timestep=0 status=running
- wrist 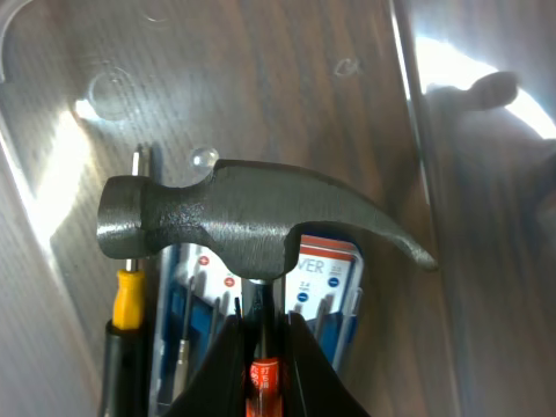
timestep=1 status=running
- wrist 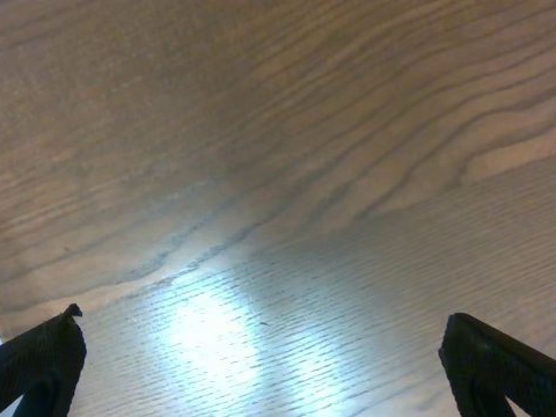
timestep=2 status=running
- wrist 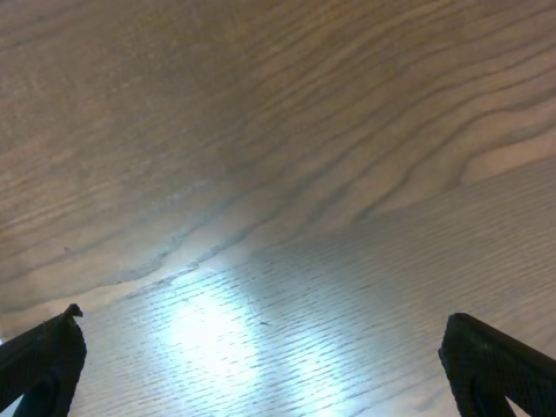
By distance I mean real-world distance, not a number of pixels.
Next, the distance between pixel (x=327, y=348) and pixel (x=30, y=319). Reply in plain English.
roughly 23.6 cm
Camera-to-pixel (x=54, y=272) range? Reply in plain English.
The camera is 27.7 cm from pixel (x=54, y=272).
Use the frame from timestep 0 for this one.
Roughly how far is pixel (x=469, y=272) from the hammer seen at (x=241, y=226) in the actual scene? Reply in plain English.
That's roughly 11.4 cm.
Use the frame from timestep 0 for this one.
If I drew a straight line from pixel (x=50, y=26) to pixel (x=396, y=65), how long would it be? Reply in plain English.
Looks like 13.1 cm.
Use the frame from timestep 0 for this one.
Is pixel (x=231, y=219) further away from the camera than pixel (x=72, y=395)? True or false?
false
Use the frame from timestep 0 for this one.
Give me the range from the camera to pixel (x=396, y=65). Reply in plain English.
The camera is 13.6 cm from pixel (x=396, y=65).
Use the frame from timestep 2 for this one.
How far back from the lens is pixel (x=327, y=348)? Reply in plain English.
30.2 cm.
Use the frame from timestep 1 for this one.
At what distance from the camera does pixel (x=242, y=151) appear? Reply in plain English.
The camera is 26.0 cm from pixel (x=242, y=151).
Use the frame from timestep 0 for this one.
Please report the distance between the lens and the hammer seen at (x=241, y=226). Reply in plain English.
7.9 cm or so.
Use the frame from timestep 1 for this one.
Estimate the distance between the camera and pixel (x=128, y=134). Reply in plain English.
That's 25.4 cm.
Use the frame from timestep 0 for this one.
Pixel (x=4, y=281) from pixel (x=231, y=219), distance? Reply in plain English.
I'd say 14.7 cm.
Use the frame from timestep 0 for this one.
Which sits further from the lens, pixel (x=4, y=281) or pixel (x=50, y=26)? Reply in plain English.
Pixel (x=4, y=281) is further away.
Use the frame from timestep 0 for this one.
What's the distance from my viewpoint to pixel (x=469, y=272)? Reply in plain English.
That's 15.3 cm.
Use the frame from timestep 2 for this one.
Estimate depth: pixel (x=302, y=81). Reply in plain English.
The depth is 25.0 cm.
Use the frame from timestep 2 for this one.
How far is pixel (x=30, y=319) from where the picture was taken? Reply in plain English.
28.6 cm, roughly.
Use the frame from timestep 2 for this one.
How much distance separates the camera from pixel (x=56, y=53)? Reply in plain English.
I'd say 23.9 cm.
